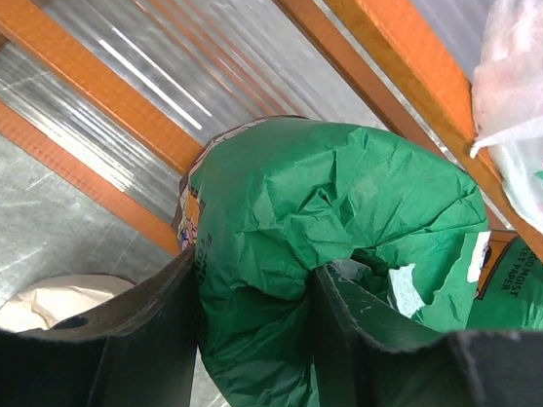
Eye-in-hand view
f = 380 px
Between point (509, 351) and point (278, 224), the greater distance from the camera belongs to point (278, 224).
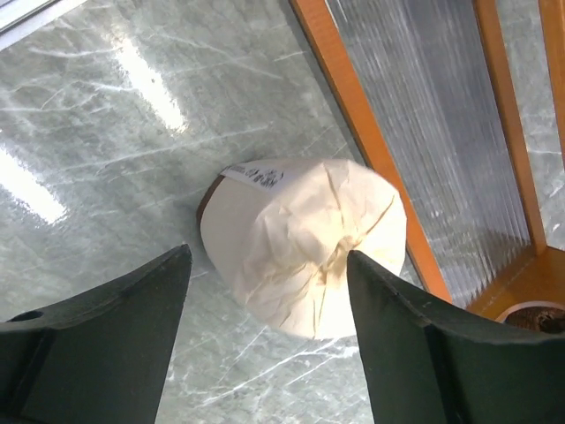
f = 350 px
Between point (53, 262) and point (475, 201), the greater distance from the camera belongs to point (475, 201).
